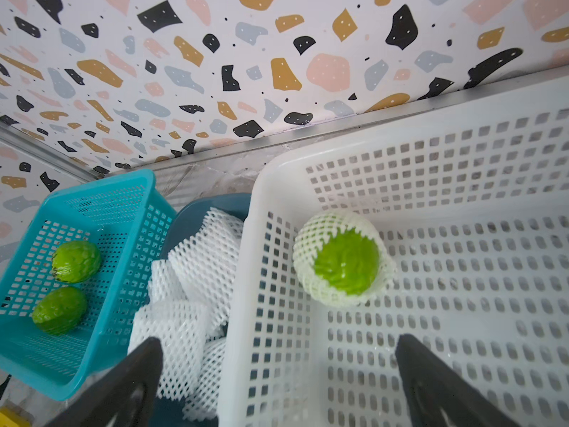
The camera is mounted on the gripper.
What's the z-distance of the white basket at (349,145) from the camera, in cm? Looks like 21 centimetres.
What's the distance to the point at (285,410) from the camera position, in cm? 20 centimetres or so.
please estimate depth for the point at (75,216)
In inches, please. It's 19 inches away.
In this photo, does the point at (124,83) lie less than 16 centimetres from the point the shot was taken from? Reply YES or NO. NO
